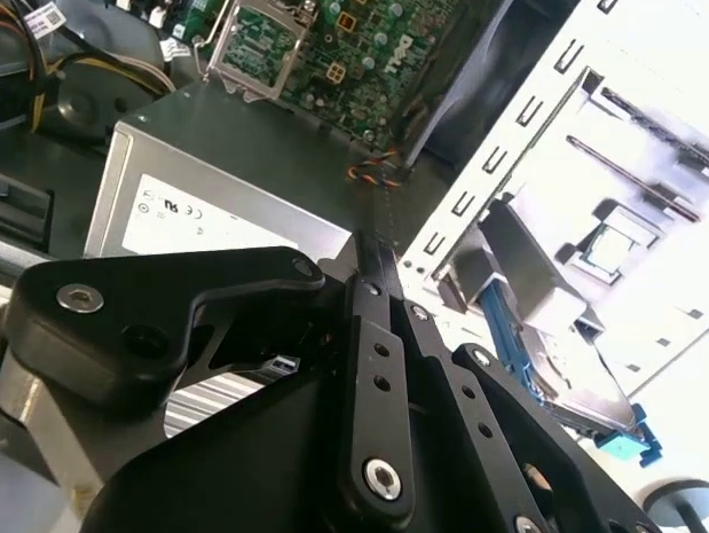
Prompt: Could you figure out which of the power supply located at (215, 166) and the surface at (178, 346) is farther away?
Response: the power supply located at (215, 166)

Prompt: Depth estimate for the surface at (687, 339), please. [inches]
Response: 18.0 inches

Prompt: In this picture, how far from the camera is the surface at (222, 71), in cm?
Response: 29.2 centimeters

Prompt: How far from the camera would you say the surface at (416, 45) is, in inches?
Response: 12.0 inches

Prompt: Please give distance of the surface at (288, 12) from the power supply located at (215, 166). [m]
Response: 0.147 meters

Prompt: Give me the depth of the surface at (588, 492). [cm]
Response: 8.0 centimeters

